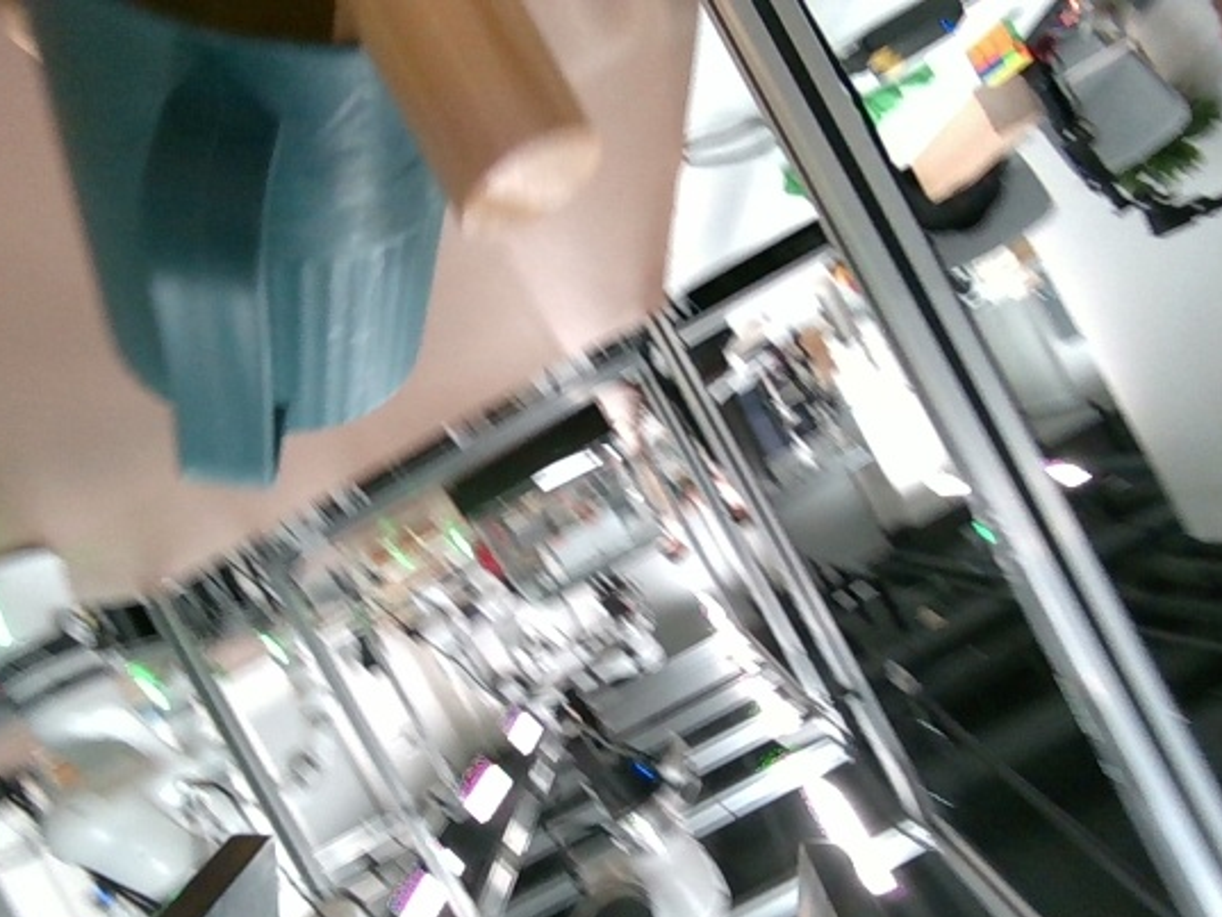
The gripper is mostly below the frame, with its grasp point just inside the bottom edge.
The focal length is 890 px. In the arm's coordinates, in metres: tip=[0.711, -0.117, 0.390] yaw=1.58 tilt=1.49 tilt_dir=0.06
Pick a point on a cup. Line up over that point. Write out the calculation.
Cup: at (251, 228)
Where the gripper would land: (239, 369)
Offset right in the image ≈ 0.019 m
Offset up in the image ≈ 0.021 m
Image right, in the arm's axes = (cos(yaw), sin(yaw)) = (cos(1.58), sin(1.58)) = (-0.009, 1.000)
Image up, in the arm's axes = (-sin(yaw), cos(yaw)) = (-1.000, -0.009)
Move = offset right × image right + offset up × image up = 0.019 × (-0.009, 1.000) + 0.021 × (-1.000, -0.009) = (-0.021, 0.019) m
Target = tip + move = (0.711, -0.117) + (-0.021, 0.019) = (0.690, -0.098) m
Length of the move = √((-0.021)² + 0.019²) = 0.028 m
Lined up before moving (within 0.02 m)? 0.028 ≥ 0.02, so no
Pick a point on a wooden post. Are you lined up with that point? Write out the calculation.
Wooden post: at (479, 103)
Where the gripper would land: (239, 369)
Offset right in the image ≈ 0.057 m
Offset up in the image ≈ 0.046 m
Image right, in the arm's axes = (cos(yaw), sin(yaw)) = (cos(1.58), sin(1.58)) = (-0.009, 1.000)
Image up, in the arm's axes = (-sin(yaw), cos(yaw)) = (-1.000, -0.009)
Move = offset right × image right + offset up × image up = 0.057 × (-0.009, 1.000) + 0.046 × (-1.000, -0.009) = (-0.047, 0.057) m
Target = tip + move = (0.711, -0.117) + (-0.047, 0.057) = (0.664, -0.060) m
Length of the move = √((-0.047)² + 0.057²) = 0.074 m
Lined up (within 0.02 m)? 0.074 ≥ 0.02, so no
